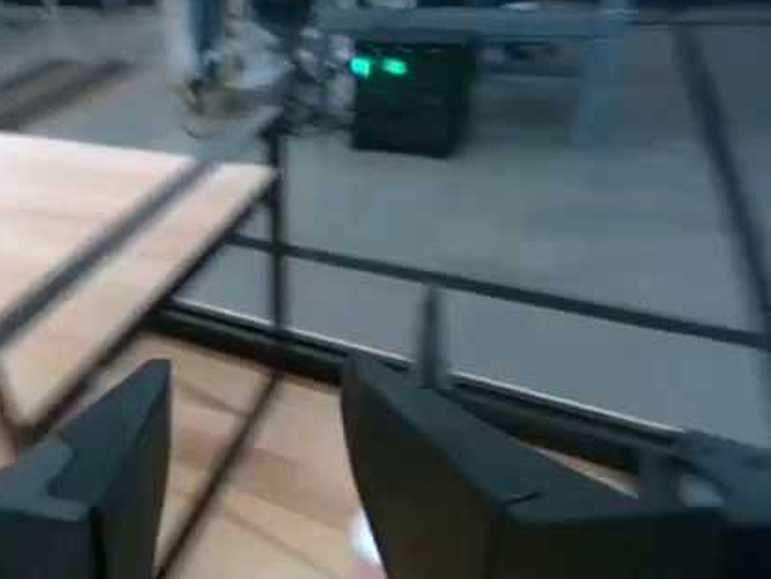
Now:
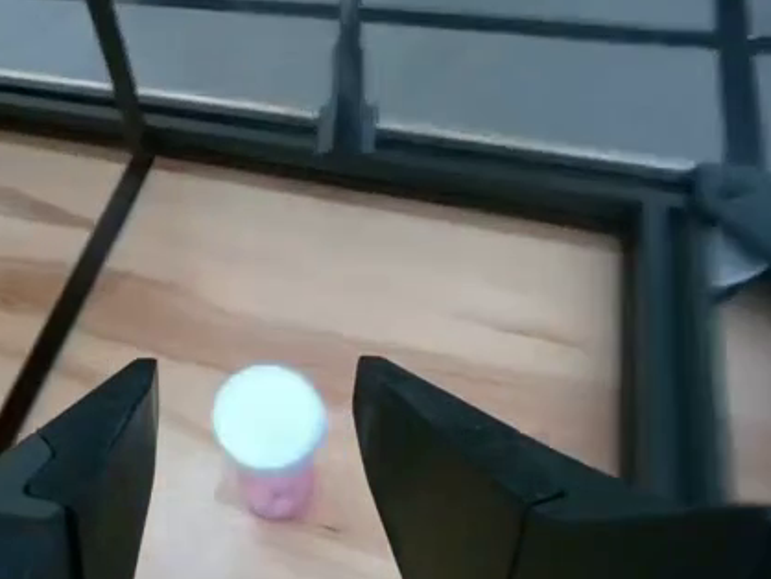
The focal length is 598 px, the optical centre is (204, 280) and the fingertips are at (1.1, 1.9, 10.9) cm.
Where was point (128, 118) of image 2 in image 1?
[279, 346]
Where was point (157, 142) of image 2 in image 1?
[291, 364]
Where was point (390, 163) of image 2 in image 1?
[458, 398]
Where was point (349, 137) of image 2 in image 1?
[432, 379]
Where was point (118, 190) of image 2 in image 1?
[261, 393]
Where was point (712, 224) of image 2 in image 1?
[690, 468]
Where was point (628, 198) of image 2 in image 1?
[629, 443]
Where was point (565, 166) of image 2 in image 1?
[584, 417]
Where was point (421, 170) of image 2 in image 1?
[479, 406]
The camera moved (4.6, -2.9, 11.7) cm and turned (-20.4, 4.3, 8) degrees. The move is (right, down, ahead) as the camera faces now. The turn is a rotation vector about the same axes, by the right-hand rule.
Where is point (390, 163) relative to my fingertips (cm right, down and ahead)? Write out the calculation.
In image 1: (458, 398)
Lens distortion: small
Without the rotation = (458, 398) rotated by (20.4, -4.3, -8) degrees = (406, 150)
Parallax in x = 406 − 390 = 16 px
Pixels from centre = 406 − 204 = 202 px
Depth = (focal length × move right − pixels from centre × move ahead) / parallax = (598 × 4.6 − 202 × 11.7) / 16 = (2750.8 − 2363.4) / 16 = 387.4 / 16 = 24.2 cm
Right of the camera = (x − centre x) × depth / focal length = (390 − 204) × 24.2 / 598 = 7.5 cm
Down from the camera = (y − centre y) × depth / focal length = (163 − 280) × 24.2 / 598 = -4.7 cm
Offset = (right, down, depth) − fingertips = (7.5, -4.7, 24.2) − (1.1, 1.9, 10.9) = (6.4, -6.6, 13.3) cm
Between the fingers? no
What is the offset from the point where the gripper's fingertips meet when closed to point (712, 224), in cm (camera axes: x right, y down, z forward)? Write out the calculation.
In image 1: (690, 468)
Lens distortion: small
Without the rotation = (690, 468) rotated by (20.4, -4.3, -8) degrees = (614, 185)
Parallax in x = 614 − 712 = -98 px
Pixels from centre = 614 − 204 = 410 px
Depth = (focal length × move right − pixels from centre × move ahead) / parallax = (598 × 4.6 − 410 × 11.7) / (-98) = (2750.8 − 4797) / (-98) = -2046.2 / (-98) = 20.9 cm
Right of the camera ≈ 18.0 cm
Down from the camera ≈ -2.0 cm
Offset = (right, down, depth) − fingertips = (18.0, -2.0, 20.9) − (1.1, 1.9, 10.9) = (16.9, -3.9, 10.0) cm
Between the fingers? no
